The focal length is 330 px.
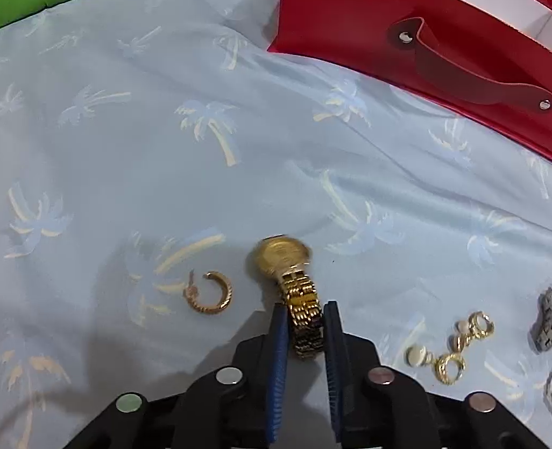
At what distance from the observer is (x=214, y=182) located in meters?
0.163

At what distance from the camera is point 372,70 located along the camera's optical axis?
230 mm

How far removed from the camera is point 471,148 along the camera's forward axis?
0.679ft

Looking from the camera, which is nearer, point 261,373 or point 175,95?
point 261,373

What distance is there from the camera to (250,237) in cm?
14.9

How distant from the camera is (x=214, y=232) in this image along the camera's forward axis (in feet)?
0.487

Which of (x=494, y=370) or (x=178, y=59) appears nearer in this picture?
(x=494, y=370)

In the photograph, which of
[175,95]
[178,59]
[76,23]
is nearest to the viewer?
[175,95]

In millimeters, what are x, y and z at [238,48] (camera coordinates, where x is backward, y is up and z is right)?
(-222, 130, -30)

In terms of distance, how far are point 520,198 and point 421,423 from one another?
209 millimetres

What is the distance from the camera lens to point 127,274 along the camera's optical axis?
0.132 meters

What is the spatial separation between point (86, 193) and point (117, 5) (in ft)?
0.820

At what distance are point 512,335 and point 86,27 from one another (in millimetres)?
413

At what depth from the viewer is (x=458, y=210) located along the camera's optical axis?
0.170 meters

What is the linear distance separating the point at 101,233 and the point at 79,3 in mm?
325

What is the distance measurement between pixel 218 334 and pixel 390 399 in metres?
0.076

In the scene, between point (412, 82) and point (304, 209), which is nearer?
point (304, 209)

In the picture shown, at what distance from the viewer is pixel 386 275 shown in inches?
5.81

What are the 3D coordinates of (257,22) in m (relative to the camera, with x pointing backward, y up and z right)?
(-0.265, 0.185, -0.021)

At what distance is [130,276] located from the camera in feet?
0.431

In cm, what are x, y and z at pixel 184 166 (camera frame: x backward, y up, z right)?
(-16.6, 3.0, -4.8)

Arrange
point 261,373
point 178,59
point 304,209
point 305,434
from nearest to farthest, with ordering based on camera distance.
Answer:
point 261,373, point 305,434, point 304,209, point 178,59

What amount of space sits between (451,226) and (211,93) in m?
0.166
